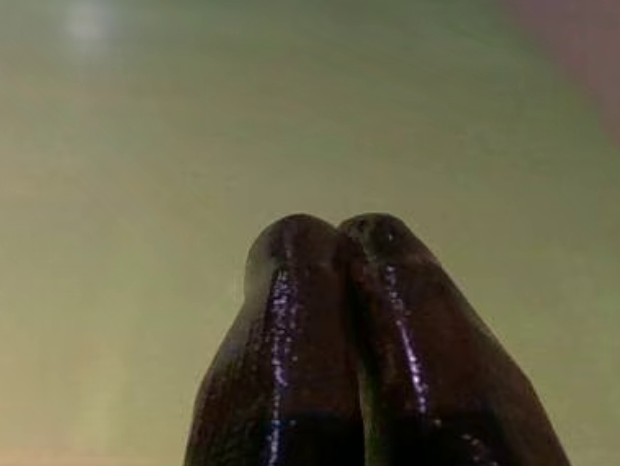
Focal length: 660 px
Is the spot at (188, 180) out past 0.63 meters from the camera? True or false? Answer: False
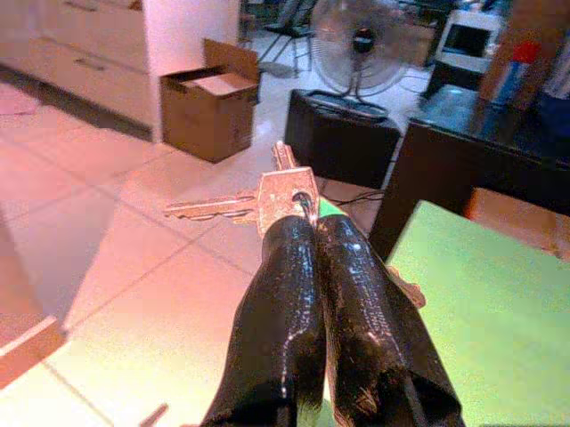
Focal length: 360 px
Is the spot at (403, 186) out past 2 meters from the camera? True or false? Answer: False
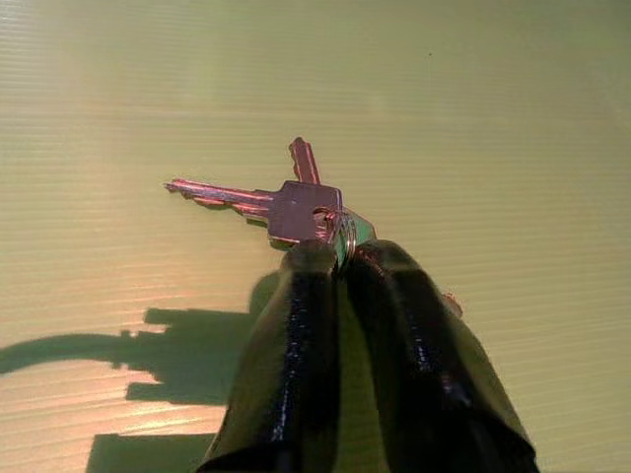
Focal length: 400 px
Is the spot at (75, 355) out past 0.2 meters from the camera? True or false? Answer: False
